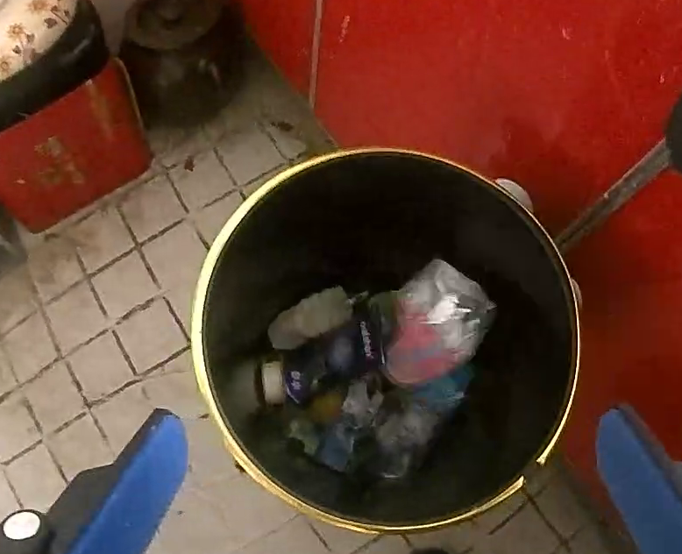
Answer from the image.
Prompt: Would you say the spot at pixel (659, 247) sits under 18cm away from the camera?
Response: No

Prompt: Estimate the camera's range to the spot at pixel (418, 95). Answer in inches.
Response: Around 20.1in.

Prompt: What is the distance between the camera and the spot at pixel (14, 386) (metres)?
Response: It's 0.746m away.

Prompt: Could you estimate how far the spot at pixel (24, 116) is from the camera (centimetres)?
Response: Maybe 60.8cm.

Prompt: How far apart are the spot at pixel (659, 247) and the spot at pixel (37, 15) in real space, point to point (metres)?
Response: About 0.749m.

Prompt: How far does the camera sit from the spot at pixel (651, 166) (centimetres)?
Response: Looks like 30.0cm.

